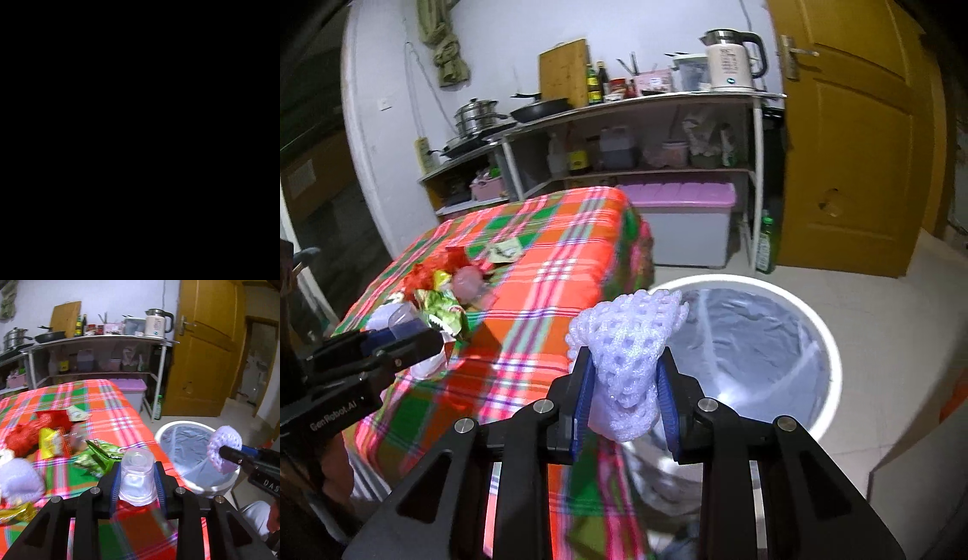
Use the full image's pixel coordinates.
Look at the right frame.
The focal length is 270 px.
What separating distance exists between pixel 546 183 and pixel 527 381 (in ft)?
4.19

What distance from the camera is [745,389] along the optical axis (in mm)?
349

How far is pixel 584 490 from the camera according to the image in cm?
15.3

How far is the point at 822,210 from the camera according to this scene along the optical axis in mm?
808

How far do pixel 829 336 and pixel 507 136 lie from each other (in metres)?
1.25

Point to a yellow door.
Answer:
(857,129)

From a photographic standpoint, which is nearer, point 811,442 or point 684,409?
point 811,442

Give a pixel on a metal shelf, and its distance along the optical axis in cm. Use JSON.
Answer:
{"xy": [638, 103], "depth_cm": 75.6}

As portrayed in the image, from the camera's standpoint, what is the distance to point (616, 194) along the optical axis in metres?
0.50

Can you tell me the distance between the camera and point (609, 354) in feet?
0.33

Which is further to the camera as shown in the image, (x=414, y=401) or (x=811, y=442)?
(x=414, y=401)

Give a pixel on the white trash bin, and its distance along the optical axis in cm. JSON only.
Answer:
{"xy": [826, 341], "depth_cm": 20.4}

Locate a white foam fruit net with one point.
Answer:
(629, 353)

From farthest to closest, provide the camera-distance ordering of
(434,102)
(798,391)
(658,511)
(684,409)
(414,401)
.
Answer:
(434,102) > (798,391) > (658,511) > (414,401) > (684,409)

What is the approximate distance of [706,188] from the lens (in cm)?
100.0

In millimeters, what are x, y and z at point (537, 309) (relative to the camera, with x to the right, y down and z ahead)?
(-83, 20, 254)

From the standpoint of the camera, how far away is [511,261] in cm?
34.3

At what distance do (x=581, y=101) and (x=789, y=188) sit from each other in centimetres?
102.6

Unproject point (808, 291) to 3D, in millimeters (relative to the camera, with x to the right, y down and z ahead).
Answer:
(763, 5, 890)

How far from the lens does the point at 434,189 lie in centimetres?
124.6

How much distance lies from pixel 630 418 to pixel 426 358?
132 mm

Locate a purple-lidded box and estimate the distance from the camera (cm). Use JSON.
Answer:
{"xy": [689, 224], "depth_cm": 99.1}
